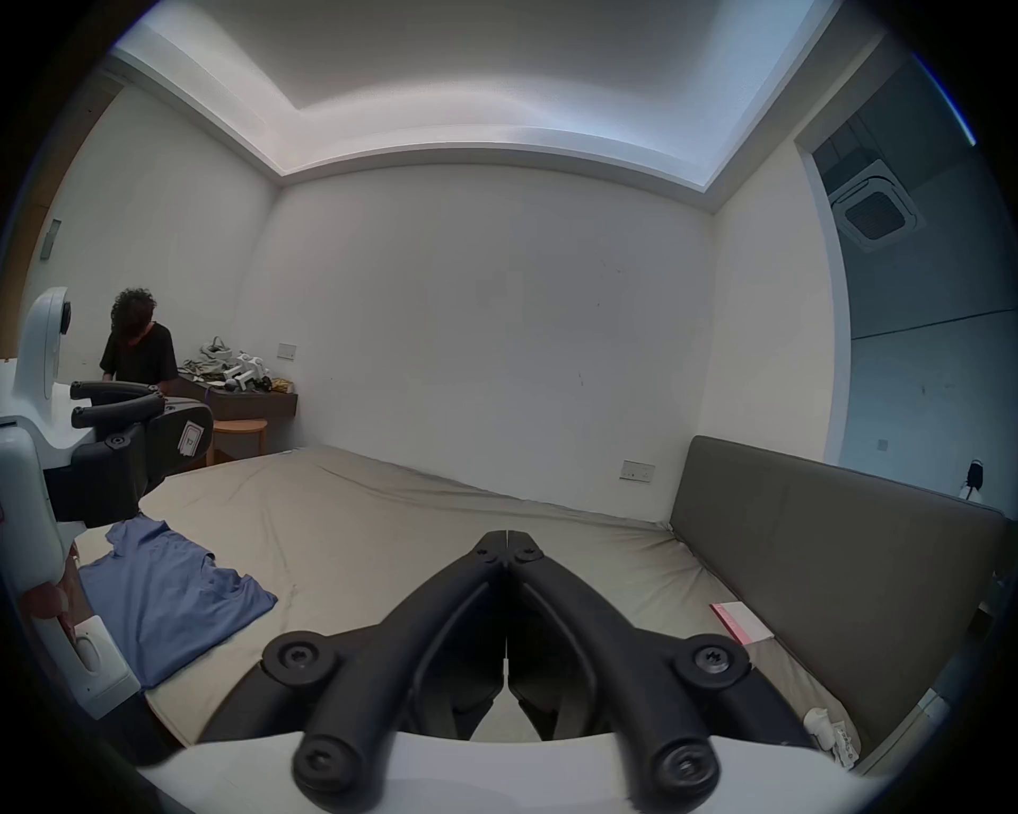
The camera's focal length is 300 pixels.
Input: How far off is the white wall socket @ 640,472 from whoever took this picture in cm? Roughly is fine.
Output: 141 cm
